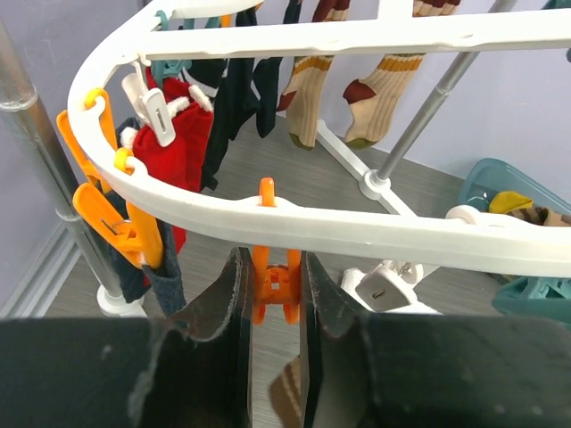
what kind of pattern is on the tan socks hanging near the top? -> they have horizontal stripes near the upper part.
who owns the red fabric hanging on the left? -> i can't tell who owns it from the photo.
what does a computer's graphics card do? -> it processes and renders the images that get shown on the screen.
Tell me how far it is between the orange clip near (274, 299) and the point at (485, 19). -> 0.154m
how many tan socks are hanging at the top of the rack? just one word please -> two
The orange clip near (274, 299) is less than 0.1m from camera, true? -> no
